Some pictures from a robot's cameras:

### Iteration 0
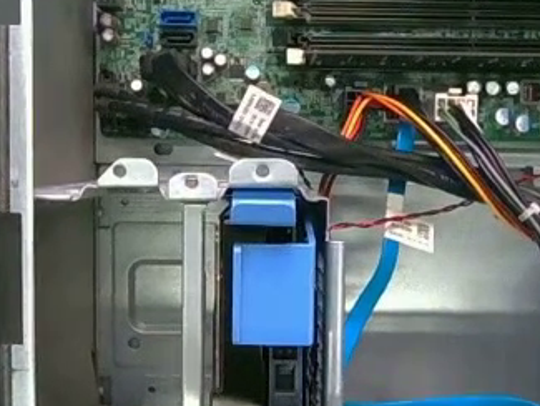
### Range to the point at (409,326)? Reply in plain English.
33.2 centimetres, roughly.

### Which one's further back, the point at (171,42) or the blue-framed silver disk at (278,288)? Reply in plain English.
The point at (171,42) sits farther back.

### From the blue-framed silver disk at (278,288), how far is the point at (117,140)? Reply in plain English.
Approximately 16.9 centimetres.


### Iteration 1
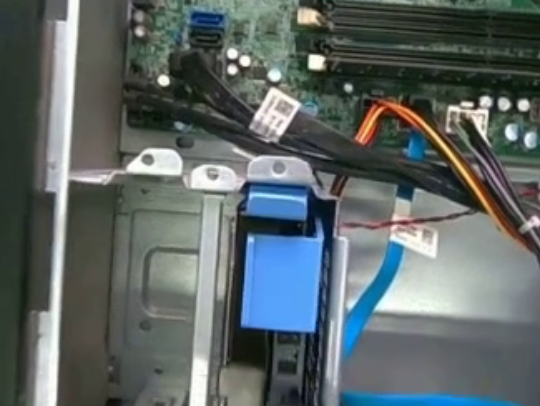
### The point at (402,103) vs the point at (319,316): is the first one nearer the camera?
nope

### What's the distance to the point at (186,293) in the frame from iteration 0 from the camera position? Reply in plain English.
17.1 centimetres or so.

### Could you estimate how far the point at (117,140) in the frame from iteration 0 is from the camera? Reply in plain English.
31.2 centimetres or so.

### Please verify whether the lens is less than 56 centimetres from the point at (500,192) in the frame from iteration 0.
yep

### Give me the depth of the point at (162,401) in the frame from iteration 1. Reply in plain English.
That's 32.7 centimetres.

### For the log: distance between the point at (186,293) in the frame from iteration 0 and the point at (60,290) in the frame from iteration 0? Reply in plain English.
approx 10.5 centimetres

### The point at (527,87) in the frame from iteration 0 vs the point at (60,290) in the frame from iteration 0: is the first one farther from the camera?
yep

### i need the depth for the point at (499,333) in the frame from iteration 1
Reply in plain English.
Maybe 34.4 centimetres.

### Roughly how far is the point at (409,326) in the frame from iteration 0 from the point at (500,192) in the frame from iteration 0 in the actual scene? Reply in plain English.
Looks like 10.4 centimetres.

